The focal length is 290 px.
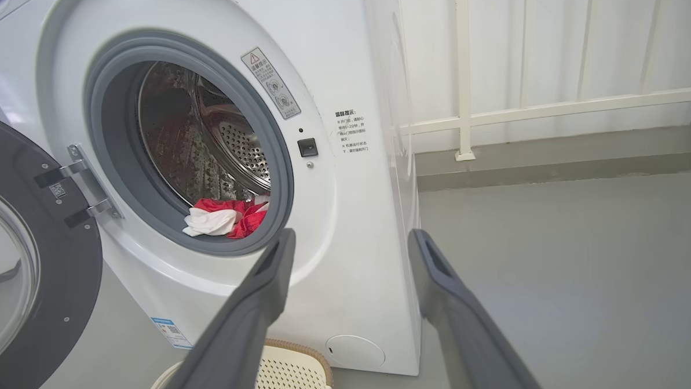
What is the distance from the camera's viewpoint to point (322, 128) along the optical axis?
30.7 centimetres

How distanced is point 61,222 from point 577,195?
1.169m

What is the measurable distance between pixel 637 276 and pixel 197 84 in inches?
40.16

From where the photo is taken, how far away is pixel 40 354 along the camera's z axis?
36.5 cm

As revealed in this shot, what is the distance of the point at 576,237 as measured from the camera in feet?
2.267

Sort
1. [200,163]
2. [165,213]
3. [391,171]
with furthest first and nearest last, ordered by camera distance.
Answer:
1. [200,163]
2. [165,213]
3. [391,171]

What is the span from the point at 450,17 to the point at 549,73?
368 mm

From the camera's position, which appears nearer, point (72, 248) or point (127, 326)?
point (72, 248)

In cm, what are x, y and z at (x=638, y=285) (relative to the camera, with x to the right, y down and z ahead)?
(57.9, 18.0, 54.5)

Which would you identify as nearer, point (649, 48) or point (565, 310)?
point (565, 310)

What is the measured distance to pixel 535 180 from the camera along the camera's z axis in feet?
2.961

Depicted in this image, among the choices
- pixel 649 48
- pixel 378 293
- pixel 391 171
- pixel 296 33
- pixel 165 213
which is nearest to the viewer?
pixel 296 33

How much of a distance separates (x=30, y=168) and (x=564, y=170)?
48.03 inches

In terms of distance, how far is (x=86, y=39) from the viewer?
324mm

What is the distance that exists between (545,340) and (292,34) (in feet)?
2.033

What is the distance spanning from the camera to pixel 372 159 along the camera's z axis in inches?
11.62

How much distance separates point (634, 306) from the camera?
20.11 inches

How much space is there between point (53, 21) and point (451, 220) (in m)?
0.890

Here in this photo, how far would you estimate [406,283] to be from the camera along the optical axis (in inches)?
14.47

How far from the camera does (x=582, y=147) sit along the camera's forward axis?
2.983ft

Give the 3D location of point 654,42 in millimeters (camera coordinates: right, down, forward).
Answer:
(870, -429, 751)

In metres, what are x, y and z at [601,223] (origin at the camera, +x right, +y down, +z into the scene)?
(0.648, 0.074, 0.710)

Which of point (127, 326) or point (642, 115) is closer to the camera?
point (127, 326)
